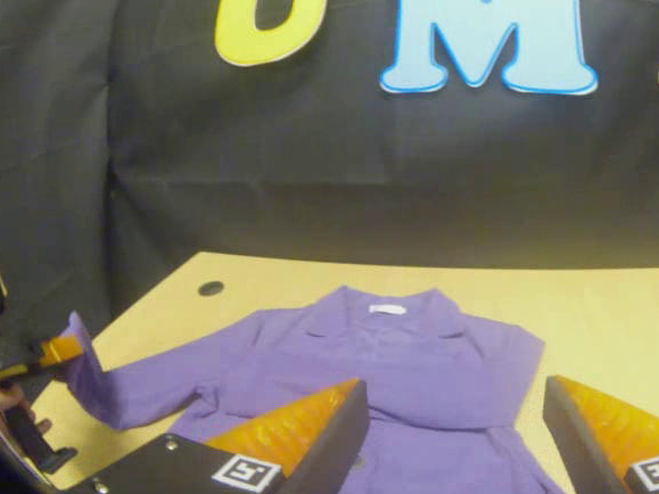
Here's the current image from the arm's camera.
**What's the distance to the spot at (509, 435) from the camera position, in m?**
About 0.265 metres

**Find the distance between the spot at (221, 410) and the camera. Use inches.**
About 14.3 inches

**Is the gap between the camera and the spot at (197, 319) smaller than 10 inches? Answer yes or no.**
No

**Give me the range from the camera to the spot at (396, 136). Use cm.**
About 55.4 centimetres

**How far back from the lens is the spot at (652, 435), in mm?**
About 63 millimetres

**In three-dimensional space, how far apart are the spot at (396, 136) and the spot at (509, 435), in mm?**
About 497 millimetres

